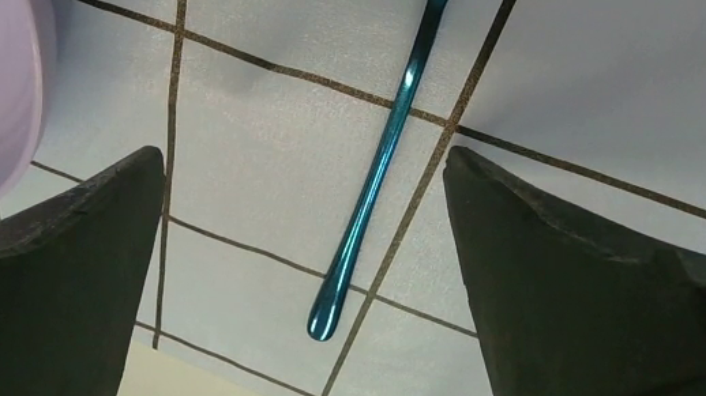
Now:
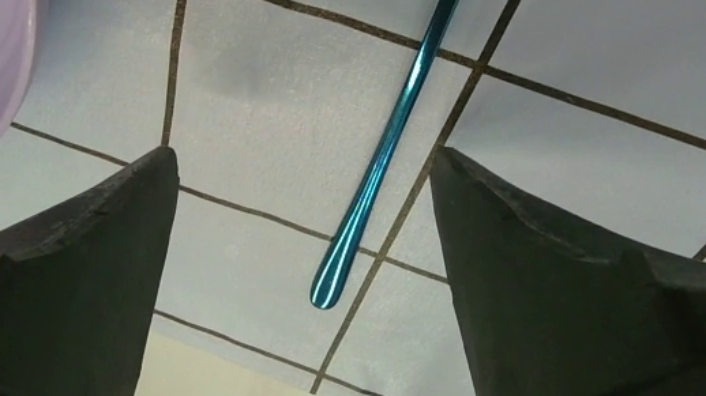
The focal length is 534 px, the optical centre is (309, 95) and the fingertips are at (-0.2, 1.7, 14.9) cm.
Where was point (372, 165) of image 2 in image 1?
[358, 209]
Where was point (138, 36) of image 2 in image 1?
[140, 89]
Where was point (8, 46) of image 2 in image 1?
[26, 97]
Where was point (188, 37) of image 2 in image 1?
[184, 92]
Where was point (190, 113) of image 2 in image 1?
[188, 159]
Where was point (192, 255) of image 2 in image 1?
[198, 285]
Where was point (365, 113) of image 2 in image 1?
[348, 164]
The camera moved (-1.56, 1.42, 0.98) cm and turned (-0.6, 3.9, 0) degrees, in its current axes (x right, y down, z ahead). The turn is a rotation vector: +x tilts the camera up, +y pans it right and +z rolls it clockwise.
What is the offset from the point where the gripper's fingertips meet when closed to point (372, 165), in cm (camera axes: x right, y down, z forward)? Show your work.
Same point in image 1: (358, 209)
Lens distortion: small
Without the rotation = (358, 209) rotated by (0.6, -3.9, 0) degrees = (321, 203)
Parallax in x = 321 - 372 = -51 px
Pixels from centre = 321 - 309 = 12 px
Depth = (focal length * move right - pixels from centre * move ahead) / parallax = (534 * (-1.56) - 12 * 0.98) / (-51) = (-833.04 - 11.76) / (-51) = -844.8 / (-51) = 16.6 cm
Right of the camera = (x - centre x) * depth / focal length = (372 - 309) * 16.6 / 534 = 2.0 cm
Down from the camera = (y - centre y) * depth / focal length = (165 - 95) * 16.6 / 534 = 2.2 cm
Offset = (right, down, depth) - fingertips = (2.0, 2.2, 16.6) - (-0.2, 1.7, 14.9) = (2.2, 0.5, 1.7) cm
Would the fingertips close on that exact spot? maybe
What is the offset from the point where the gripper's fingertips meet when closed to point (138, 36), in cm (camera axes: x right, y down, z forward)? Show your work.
Same point in image 1: (140, 89)
Lens distortion: small
Without the rotation = (140, 89) rotated by (0.6, -3.9, 0) degrees = (99, 83)
Parallax in y = 83 - 36 = 47 px
Pixels from centre = 83 - 95 = -12 px
Depth = (focal length * move down - pixels from centre * move ahead) / parallax = (534 * 1.42 - (-12) * 0.98) / 47 = (758.28 - (-11.76)) / 47 = 770.04 / 47 = 16.4 cm
Right of the camera = (x - centre x) * depth / focal length = (138 - 309) * 16.4 / 534 = -5.3 cm
Down from the camera = (y - centre y) * depth / focal length = (36 - 95) * 16.4 / 534 = -1.8 cm
Offset = (right, down, depth) - fingertips = (-5.3, -1.8, 16.4) - (-0.2, 1.7, 14.9) = (-5.1, -3.5, 1.5) cm
Would the fingertips close on that exact spot? no
